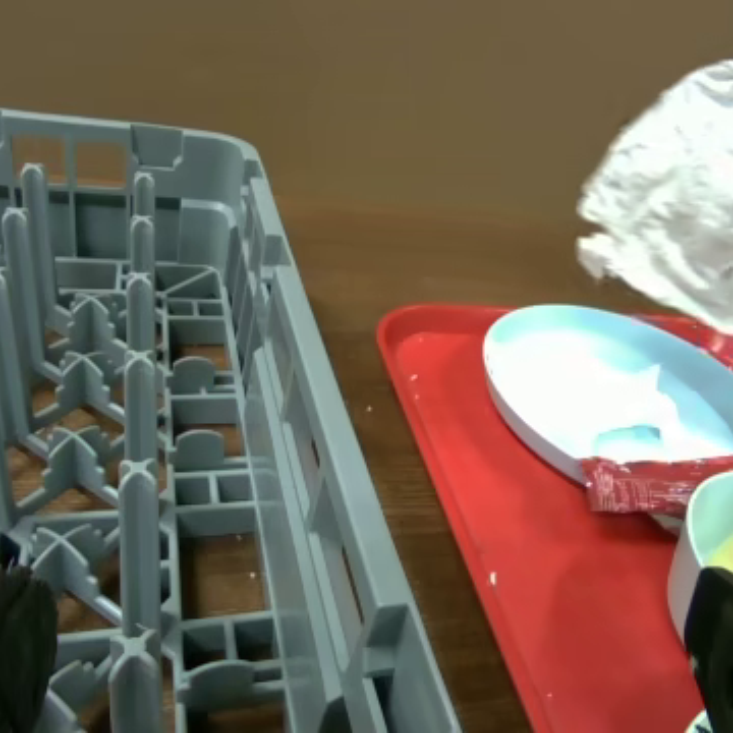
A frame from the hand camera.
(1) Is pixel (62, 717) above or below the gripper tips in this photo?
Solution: below
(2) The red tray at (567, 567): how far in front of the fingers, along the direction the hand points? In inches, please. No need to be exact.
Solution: 6
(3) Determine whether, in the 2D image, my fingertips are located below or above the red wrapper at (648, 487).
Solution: below
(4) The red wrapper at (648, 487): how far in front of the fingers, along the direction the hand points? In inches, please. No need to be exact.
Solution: 7
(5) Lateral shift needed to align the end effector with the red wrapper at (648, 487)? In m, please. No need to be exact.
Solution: right: 0.13
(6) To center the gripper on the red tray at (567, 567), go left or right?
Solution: right
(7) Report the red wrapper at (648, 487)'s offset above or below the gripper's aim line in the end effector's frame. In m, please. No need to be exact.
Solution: down: 0.12
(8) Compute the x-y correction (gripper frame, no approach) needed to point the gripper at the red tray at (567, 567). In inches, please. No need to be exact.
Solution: right: 4; down: 6
